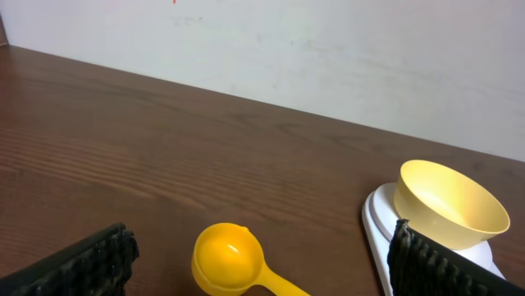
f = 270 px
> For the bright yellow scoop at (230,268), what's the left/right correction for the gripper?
1.2 inches left.
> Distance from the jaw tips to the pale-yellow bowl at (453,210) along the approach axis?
7.9 inches.
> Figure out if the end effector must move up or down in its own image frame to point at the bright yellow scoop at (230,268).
Down.
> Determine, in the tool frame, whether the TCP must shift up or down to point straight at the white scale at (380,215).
Down.
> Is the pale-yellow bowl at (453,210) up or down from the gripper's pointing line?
Down.
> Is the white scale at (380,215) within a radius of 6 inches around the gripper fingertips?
No.
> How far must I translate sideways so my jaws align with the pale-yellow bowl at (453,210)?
9.6 inches right.
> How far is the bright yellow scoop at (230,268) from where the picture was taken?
9.5 inches.
